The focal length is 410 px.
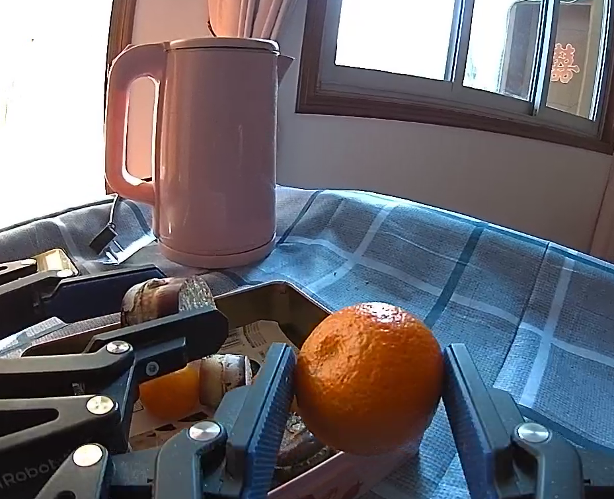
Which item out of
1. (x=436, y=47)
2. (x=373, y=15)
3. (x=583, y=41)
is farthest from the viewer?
(x=583, y=41)

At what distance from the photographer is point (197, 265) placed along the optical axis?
1.346ft

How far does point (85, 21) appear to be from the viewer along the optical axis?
0.85 meters

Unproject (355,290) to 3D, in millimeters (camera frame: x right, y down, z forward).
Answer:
(46, 39, 383)

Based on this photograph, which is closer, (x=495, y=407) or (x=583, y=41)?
(x=495, y=407)

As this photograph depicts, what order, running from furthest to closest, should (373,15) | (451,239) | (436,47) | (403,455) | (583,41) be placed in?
(583,41) → (436,47) → (373,15) → (451,239) → (403,455)

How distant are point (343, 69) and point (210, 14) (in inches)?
17.83

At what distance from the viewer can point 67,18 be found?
81.9cm

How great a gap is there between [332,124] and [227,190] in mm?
866

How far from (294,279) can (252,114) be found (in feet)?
0.55

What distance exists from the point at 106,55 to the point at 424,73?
1.07 m

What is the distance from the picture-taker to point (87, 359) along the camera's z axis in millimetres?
103

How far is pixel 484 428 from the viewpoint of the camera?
0.07 meters

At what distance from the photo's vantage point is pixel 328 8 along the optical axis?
1044 mm

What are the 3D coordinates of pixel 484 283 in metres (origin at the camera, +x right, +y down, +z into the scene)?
(0.167, 0.033, 0.359)

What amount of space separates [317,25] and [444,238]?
90.9 cm

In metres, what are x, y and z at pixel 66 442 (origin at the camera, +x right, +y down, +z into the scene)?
(-0.057, 0.043, 0.074)

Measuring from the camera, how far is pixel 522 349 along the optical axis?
0.954 ft

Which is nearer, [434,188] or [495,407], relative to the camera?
[495,407]

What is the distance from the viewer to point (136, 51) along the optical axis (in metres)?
0.35

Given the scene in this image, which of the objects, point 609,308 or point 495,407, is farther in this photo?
point 609,308

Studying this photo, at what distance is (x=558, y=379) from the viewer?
25.8 cm

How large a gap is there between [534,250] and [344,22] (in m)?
1.08
